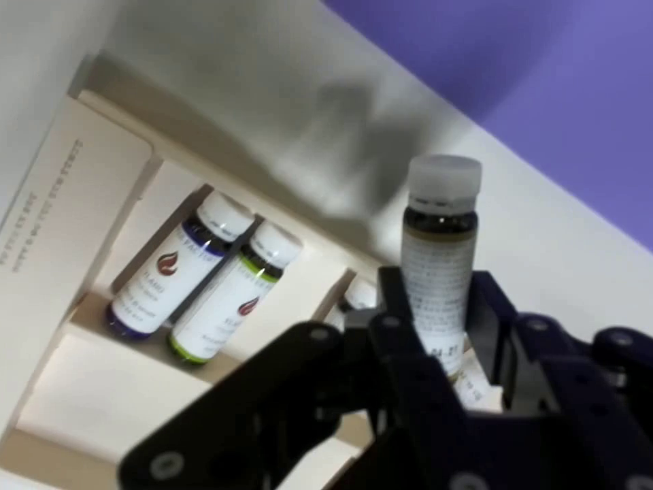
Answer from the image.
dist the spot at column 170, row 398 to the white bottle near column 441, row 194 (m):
0.19
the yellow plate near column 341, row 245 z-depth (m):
Not in the image
